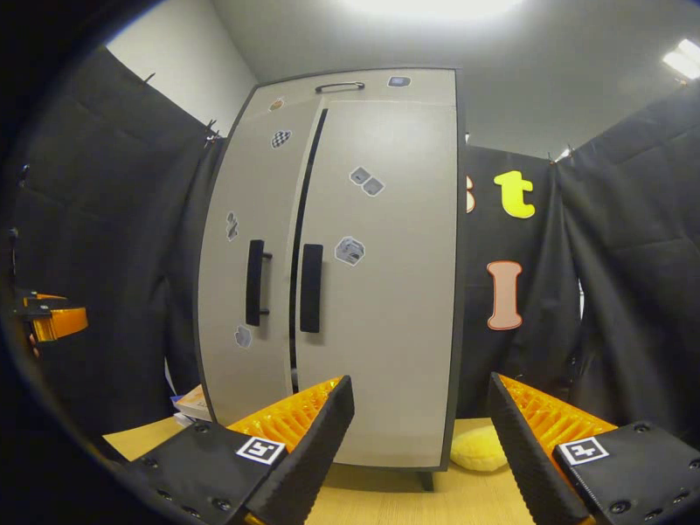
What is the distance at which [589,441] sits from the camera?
0.046m

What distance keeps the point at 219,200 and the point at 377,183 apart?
1.109 feet

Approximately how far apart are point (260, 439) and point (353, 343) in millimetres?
365

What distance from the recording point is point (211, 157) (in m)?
1.246

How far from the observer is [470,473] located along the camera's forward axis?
45.2 cm

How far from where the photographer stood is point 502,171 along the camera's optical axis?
1.134 meters

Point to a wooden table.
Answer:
(404, 518)

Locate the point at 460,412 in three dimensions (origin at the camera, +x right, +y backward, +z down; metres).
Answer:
(0.417, -0.941, 0.720)

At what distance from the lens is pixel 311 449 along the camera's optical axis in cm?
8.2

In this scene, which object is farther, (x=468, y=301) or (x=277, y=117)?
(x=468, y=301)

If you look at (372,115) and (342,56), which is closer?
(372,115)

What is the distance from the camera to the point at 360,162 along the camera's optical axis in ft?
1.546

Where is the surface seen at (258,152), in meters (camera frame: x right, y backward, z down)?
(-0.213, -0.543, -0.262)

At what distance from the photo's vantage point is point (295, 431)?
0.307ft

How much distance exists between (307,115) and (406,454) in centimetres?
79.0

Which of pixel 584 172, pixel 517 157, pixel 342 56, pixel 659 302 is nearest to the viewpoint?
pixel 659 302

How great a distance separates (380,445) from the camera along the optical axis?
397mm

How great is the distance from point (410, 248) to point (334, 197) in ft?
0.541
